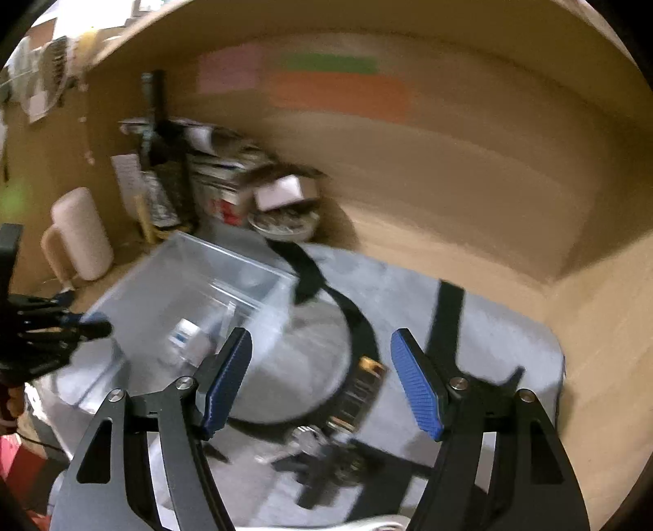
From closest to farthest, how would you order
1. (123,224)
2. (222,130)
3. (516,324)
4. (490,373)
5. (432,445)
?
(432,445) → (490,373) → (516,324) → (222,130) → (123,224)

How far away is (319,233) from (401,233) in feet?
0.472

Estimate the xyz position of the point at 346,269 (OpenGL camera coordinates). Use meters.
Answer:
(0.036, 0.002, -0.352)

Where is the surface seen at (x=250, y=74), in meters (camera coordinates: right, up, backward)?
(-0.115, 0.323, -0.312)

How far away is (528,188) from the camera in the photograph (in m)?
0.245

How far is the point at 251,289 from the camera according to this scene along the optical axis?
268 mm

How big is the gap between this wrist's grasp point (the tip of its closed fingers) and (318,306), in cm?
17.3

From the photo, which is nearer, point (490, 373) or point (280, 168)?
point (490, 373)

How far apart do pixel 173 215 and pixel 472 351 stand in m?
0.430

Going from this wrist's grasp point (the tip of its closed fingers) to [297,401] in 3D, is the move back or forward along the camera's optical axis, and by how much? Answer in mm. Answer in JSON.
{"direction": "forward", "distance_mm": 86}

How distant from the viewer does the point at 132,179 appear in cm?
34.3

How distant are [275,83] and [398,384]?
0.442 m

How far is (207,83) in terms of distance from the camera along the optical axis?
0.343 meters

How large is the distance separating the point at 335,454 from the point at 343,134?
38.2 centimetres

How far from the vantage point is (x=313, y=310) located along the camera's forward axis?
29.8cm

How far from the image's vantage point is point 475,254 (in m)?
0.343

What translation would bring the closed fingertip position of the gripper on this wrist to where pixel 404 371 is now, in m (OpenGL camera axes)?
(0.034, -0.005, 0.034)

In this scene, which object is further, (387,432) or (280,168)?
(280,168)

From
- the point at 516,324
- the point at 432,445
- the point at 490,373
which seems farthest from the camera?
the point at 516,324

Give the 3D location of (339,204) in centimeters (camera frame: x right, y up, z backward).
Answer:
(3.2, 10.9, -39.9)

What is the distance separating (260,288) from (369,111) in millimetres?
271

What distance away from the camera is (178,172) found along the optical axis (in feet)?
0.915

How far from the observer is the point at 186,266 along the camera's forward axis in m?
0.297

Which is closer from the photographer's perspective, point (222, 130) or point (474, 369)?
point (474, 369)

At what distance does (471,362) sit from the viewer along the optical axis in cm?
24.6

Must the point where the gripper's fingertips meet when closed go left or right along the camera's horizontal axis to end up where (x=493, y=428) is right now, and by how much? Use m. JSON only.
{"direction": "right", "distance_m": 0.057}

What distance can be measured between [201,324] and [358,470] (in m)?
0.226
